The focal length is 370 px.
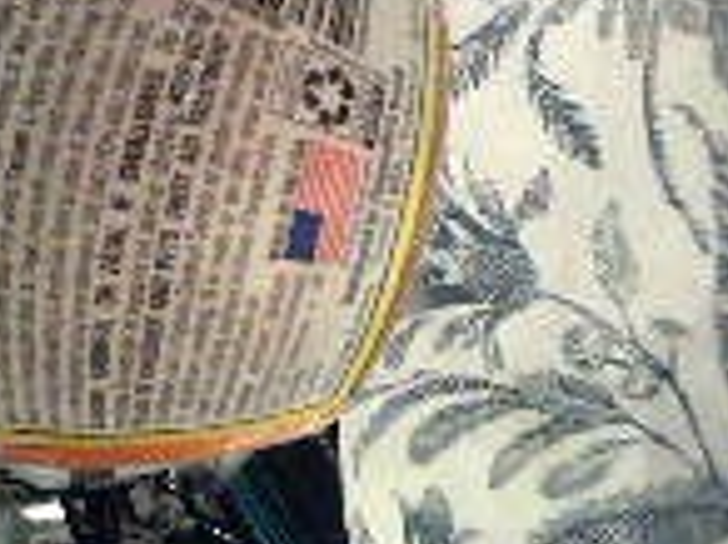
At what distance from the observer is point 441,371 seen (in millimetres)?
160

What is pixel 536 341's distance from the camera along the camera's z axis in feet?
0.440

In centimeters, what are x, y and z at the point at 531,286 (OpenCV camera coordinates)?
(6.3, 0.7, 13.5)

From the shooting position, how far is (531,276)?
0.135 metres

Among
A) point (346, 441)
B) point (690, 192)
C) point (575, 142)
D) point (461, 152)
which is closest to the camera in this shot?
point (690, 192)

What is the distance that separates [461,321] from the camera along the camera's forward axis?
0.154 meters

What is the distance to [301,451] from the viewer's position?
350 mm

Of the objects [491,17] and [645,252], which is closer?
[645,252]

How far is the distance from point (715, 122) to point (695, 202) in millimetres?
29

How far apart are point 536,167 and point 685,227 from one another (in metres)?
0.060

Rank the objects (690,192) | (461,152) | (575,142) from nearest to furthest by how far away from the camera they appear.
(690,192) < (575,142) < (461,152)

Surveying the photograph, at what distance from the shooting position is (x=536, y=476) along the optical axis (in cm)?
13.3

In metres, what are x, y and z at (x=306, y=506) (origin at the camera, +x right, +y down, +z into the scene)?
(-0.054, 0.220, 0.327)

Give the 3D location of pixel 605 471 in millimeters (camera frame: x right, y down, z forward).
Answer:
(85, 77, 116)

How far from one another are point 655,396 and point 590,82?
0.117 metres

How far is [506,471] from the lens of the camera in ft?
0.461

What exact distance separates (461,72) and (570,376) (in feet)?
0.451

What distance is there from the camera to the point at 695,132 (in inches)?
3.64

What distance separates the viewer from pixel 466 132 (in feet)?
0.498

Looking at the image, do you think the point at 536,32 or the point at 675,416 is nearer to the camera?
the point at 675,416

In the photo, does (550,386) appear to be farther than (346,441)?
No

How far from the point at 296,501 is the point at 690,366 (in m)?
0.340

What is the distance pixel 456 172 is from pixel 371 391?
4.40 inches
